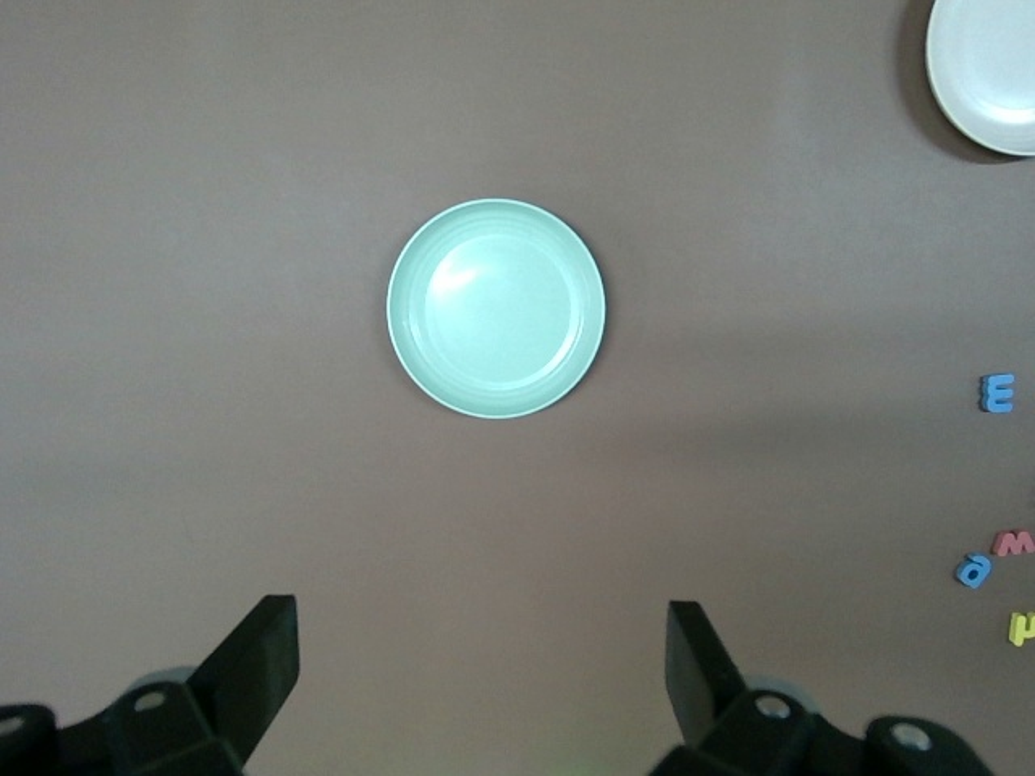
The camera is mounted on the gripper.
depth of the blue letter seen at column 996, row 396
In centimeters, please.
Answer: ~59.9 centimeters
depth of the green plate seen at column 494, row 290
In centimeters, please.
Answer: ~59.0 centimeters
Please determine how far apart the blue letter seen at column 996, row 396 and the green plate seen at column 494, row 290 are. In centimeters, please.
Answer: ~49.5 centimeters
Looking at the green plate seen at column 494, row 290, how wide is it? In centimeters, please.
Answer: ~19.9 centimeters
